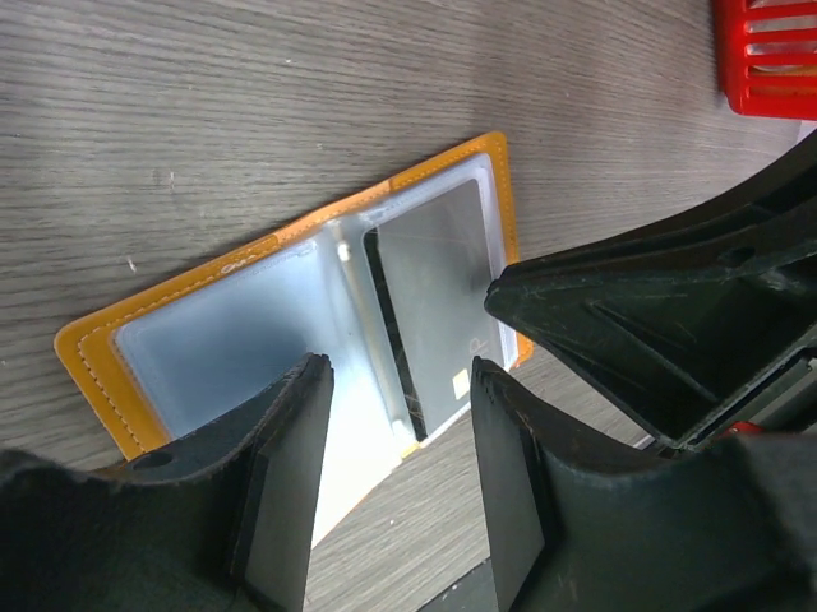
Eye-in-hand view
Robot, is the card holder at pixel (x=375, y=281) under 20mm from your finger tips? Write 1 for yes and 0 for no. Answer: 0
